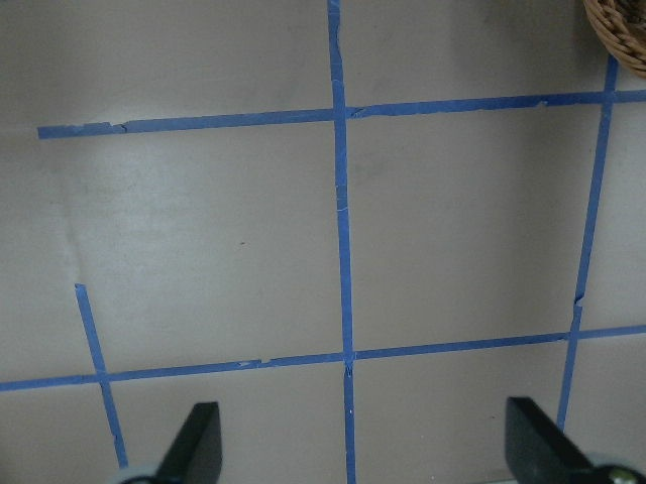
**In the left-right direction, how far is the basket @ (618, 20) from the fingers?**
18.9 cm right

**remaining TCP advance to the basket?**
18.3 cm

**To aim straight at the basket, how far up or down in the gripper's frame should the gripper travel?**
19.1 cm up

